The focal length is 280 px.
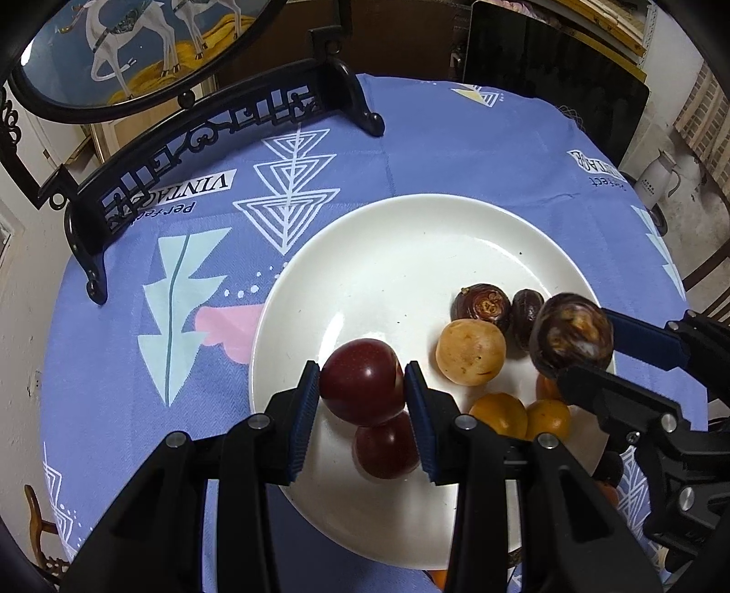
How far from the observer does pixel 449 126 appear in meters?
0.30

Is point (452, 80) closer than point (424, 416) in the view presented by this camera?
No

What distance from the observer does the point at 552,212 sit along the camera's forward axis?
237mm

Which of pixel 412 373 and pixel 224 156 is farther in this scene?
pixel 224 156

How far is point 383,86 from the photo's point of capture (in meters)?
0.35

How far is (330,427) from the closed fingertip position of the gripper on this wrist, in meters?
0.05

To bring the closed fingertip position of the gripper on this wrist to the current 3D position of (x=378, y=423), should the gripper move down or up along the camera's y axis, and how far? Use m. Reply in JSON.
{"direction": "down", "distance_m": 0.021}

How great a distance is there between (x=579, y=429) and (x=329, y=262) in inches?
8.62

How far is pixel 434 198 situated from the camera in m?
0.20

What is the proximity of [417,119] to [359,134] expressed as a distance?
86mm

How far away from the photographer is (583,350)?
0.266ft

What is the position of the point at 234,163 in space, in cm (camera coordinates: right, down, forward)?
(-14.9, -16.1, 27.8)

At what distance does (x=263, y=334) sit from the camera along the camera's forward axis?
0.15 metres

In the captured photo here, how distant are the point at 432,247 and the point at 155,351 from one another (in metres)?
0.24

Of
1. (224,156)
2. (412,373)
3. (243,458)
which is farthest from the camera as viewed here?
(224,156)

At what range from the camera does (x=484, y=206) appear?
196mm

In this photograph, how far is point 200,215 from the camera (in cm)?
24.1

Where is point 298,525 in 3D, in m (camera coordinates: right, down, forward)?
(-0.040, 0.145, 0.134)

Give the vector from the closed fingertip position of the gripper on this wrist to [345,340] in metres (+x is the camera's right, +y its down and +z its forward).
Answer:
(-0.010, -0.008, 0.049)

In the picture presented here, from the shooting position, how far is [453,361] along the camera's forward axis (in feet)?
0.48

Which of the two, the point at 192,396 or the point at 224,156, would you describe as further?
the point at 224,156

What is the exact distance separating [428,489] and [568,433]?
0.10 meters

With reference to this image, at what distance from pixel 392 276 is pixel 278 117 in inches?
9.82

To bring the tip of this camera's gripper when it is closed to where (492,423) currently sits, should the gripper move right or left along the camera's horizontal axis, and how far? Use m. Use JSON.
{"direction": "right", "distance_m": 0.071}

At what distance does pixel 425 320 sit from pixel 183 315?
189 millimetres

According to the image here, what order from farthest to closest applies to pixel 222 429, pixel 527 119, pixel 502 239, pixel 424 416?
pixel 527 119 > pixel 502 239 > pixel 222 429 > pixel 424 416

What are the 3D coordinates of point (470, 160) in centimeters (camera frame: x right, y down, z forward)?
(12.3, -15.7, 27.1)
